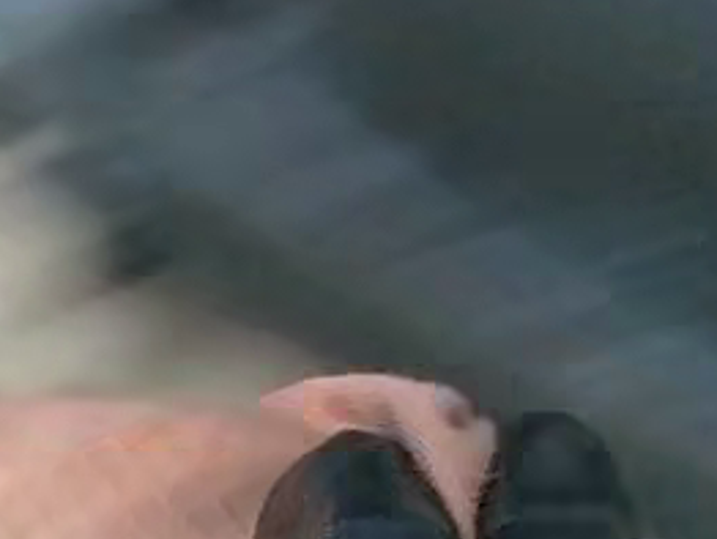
Quick check: how far is the point at (455, 455) from the point at (305, 515)? Give it in cm.
about 1.5 cm

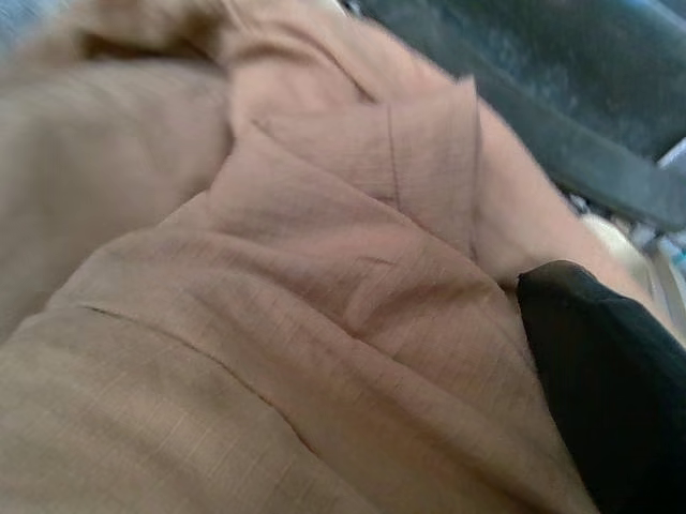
Quick check: how far is the point at (360, 428) from the point at (279, 191)? Give it in cm.
about 4.6 cm

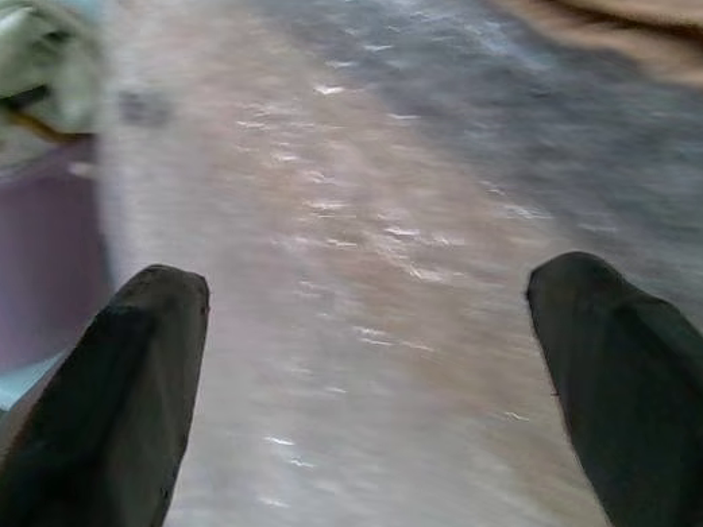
Quick check: how far is the point at (574, 430) from the point at (611, 278)? Give it in cm.
about 2.5 cm

